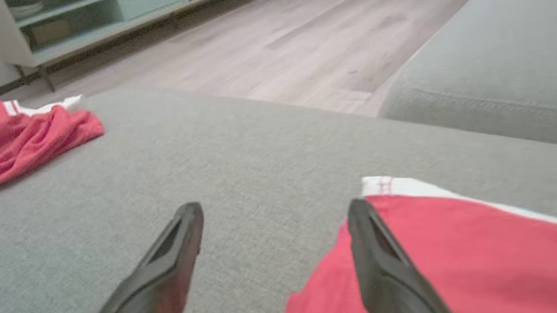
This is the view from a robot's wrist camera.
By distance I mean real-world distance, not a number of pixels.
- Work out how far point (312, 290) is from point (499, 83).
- About 414 mm.
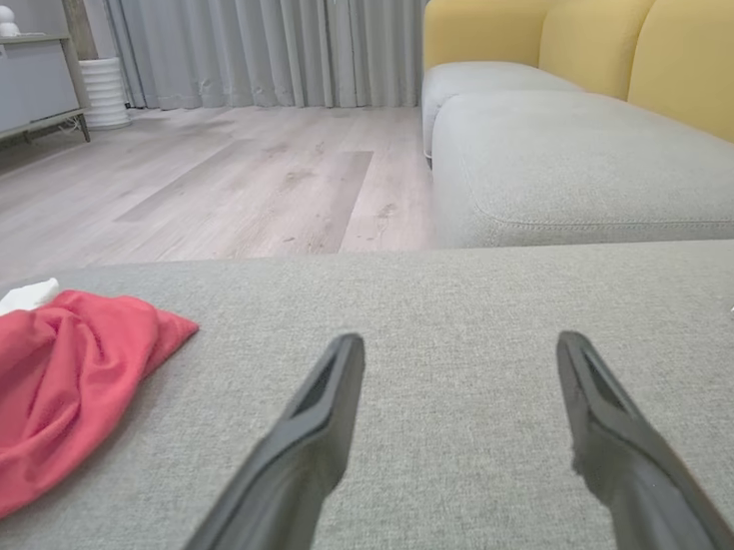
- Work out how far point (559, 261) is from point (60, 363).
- About 315 mm.
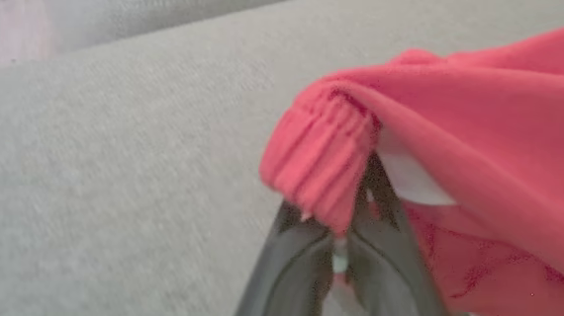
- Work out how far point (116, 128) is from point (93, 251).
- About 78 mm.
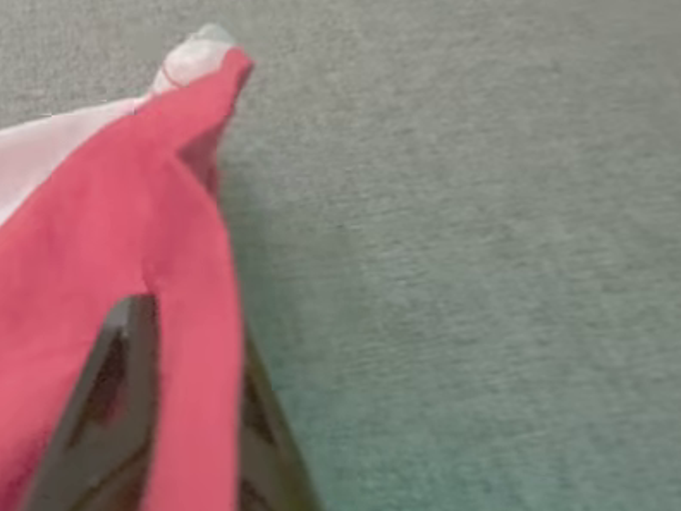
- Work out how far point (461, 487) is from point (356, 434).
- About 18 mm.
